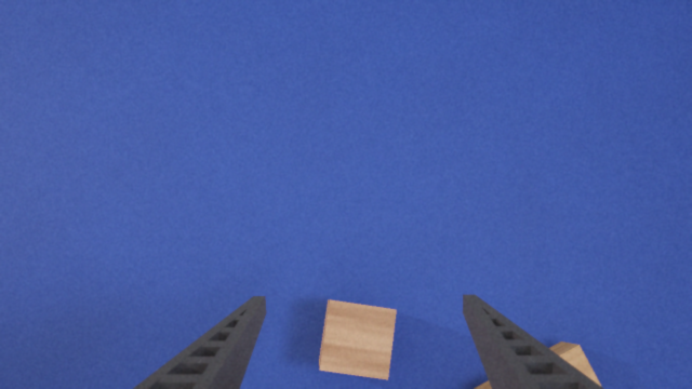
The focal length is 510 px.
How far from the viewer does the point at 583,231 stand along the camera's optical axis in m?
0.292

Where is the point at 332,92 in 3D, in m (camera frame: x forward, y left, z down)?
(0.299, 0.008, -0.060)

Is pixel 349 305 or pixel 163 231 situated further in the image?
pixel 163 231

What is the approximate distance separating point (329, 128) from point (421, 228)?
7.8 centimetres

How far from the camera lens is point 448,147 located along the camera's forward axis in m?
0.297

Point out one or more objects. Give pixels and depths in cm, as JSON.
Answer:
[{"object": "block", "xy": [357, 339], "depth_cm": 24.1}]

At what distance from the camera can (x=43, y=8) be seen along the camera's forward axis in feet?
0.977

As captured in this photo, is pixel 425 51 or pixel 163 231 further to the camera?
pixel 425 51

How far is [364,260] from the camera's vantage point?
0.280 m

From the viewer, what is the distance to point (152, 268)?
0.894ft

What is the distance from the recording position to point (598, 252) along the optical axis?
0.290 meters

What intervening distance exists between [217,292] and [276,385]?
58mm

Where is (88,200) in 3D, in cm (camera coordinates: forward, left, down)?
(27.7, 14.1, 0.3)

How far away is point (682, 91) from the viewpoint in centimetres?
31.3

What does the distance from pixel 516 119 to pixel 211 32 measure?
18.8cm

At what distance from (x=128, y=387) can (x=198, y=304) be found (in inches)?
2.09

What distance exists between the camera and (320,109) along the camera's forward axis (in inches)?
11.66

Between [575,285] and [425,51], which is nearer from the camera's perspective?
[575,285]
